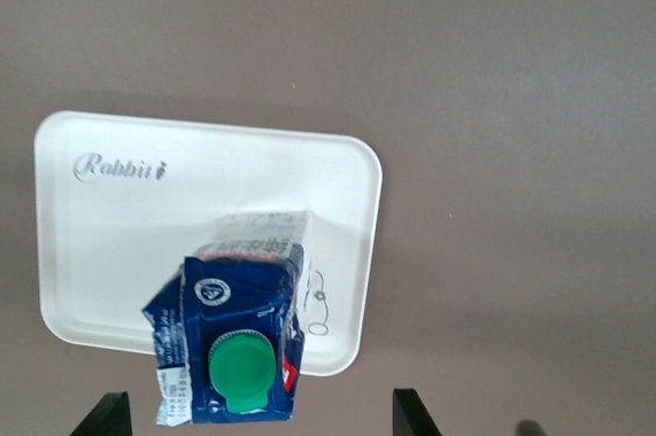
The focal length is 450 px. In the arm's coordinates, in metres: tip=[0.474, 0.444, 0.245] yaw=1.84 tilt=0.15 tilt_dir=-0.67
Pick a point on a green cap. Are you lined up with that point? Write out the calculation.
Green cap: at (240, 355)
Going straight down, the gripper lands at: (280, 337)
Offset right in the image ≈ -0.016 m
Offset up in the image ≈ -0.003 m
Image right, in the arm's axes = (cos(yaw), sin(yaw)) = (cos(1.84), sin(1.84)) = (-0.266, 0.964)
Image up, in the arm's axes = (-sin(yaw), cos(yaw)) = (-0.964, -0.266)
Move = offset right × image right + offset up × image up = -0.016 × (-0.266, 0.964) + (-0.003) × (-0.964, -0.266) = (0.007, -0.015) m
Goal = tip + move = (0.474, 0.444) + (0.007, -0.015) = (0.481, 0.429) m
Length of the move = √(0.007² + (-0.015)²) = 0.017 m
Lined up (within 0.02 m)? 0.017 < 0.02, so yes
